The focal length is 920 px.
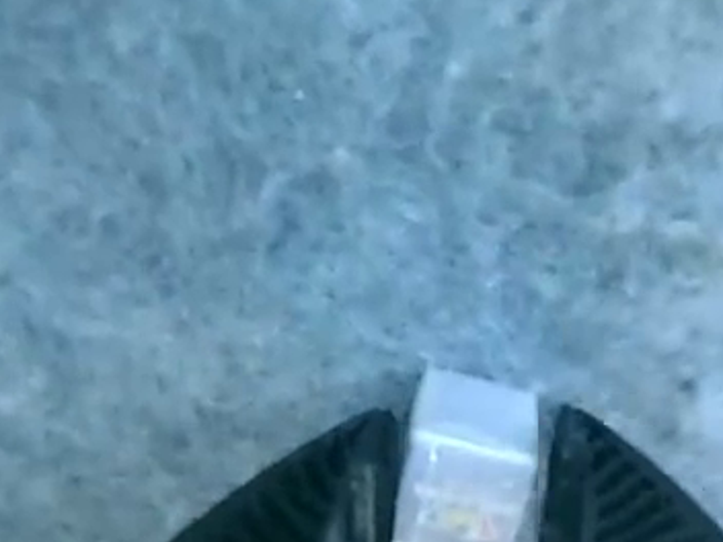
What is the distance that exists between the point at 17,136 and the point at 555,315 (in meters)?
0.068

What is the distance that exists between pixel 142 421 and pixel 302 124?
50 mm

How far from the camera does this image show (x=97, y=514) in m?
0.140

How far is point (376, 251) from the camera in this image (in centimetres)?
11.5

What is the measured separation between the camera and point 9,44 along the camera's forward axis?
0.359ft

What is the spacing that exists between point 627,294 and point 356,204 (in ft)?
0.116

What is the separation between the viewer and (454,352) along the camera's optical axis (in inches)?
4.71

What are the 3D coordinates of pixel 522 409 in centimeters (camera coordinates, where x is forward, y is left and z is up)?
(11.6, -2.0, -1.8)

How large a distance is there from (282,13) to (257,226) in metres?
0.026

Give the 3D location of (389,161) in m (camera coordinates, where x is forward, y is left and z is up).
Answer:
(0.109, -0.003, 0.013)

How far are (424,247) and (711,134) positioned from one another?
0.036 m

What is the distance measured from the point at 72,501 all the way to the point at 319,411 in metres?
0.040

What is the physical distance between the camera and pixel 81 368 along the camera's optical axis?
129 mm

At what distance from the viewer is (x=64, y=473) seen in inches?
5.39

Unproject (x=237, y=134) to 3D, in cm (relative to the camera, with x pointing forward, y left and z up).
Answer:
(11.0, 1.4, 1.6)

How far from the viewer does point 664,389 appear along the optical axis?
0.386ft

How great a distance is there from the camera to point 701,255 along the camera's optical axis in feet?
0.355

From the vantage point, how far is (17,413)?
13.3 centimetres
